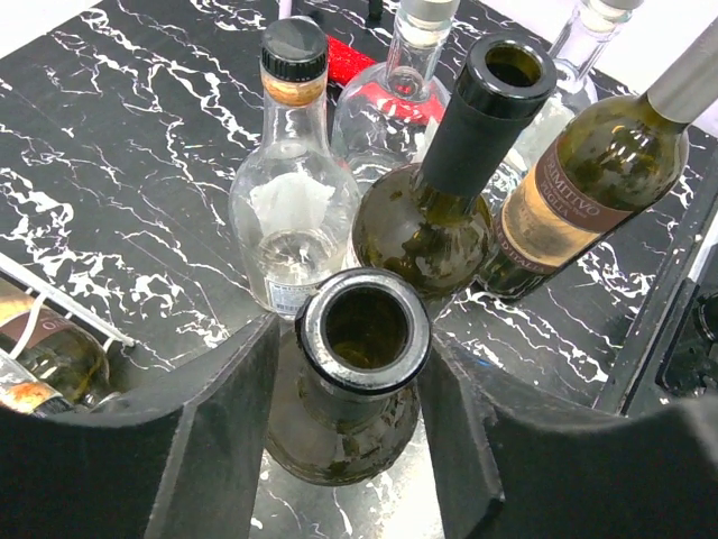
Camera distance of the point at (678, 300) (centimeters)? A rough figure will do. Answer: about 45 centimetres
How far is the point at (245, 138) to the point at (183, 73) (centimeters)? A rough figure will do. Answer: about 12 centimetres
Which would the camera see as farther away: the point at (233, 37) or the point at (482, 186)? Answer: the point at (233, 37)
